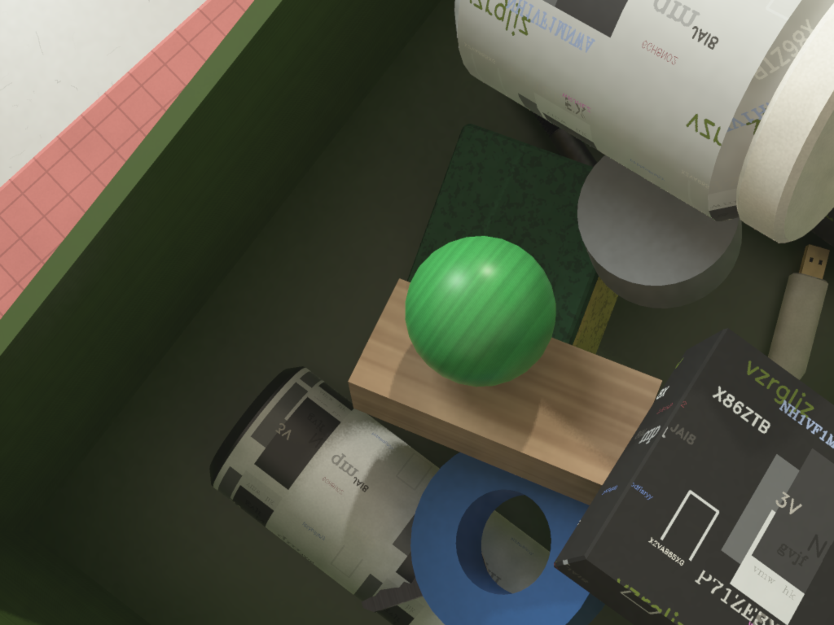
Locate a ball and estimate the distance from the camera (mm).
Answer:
(480, 311), 370 mm

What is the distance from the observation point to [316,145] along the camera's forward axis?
51.1 cm

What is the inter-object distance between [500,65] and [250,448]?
0.159 metres

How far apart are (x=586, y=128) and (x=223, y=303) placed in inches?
7.51

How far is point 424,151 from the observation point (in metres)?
0.528

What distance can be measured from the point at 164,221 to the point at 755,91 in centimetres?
17.1

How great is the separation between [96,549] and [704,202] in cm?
26.9

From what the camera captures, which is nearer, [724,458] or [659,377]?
[724,458]

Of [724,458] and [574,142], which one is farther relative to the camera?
[574,142]

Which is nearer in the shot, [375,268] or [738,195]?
[738,195]

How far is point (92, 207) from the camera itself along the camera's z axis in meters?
0.356

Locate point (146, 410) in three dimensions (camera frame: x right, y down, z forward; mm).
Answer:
(-101, 37, 516)

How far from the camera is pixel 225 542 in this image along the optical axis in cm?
51.0

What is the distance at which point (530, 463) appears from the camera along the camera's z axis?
40.1cm

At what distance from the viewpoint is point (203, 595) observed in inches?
19.99

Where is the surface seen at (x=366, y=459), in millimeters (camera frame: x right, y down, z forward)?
(-17, 50, 465)

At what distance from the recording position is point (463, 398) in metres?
0.404

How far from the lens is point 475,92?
53.1 centimetres
